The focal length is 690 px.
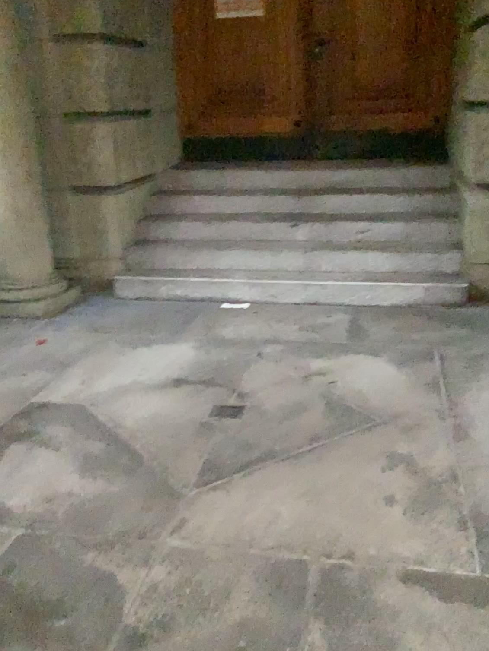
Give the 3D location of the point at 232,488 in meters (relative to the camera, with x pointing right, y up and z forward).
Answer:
(-0.04, -0.61, 2.56)

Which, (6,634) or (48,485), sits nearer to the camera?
(6,634)

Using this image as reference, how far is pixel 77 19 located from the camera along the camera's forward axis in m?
4.62

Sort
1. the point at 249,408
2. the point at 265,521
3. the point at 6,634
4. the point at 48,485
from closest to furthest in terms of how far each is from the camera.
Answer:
1. the point at 6,634
2. the point at 265,521
3. the point at 48,485
4. the point at 249,408

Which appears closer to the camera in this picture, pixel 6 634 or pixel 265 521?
pixel 6 634

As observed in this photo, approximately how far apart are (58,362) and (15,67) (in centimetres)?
207

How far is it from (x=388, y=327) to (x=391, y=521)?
206cm

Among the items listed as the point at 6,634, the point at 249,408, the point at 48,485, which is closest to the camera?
the point at 6,634

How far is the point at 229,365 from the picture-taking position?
3.73 m

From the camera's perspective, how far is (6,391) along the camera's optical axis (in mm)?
3502

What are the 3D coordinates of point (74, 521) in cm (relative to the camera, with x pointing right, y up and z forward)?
(-59, -68, 239)

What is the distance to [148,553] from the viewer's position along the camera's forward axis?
7.23ft

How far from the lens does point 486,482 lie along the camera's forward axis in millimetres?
2541

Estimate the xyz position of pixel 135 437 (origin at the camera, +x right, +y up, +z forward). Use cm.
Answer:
(-47, -48, 297)

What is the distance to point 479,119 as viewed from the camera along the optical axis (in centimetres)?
440

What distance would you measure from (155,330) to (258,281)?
95cm

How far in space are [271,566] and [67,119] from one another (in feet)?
12.2

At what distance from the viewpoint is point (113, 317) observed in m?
4.55

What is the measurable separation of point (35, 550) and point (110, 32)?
12.3ft

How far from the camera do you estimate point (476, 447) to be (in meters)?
2.81

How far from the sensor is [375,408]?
10.4ft

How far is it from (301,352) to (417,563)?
1.86 meters
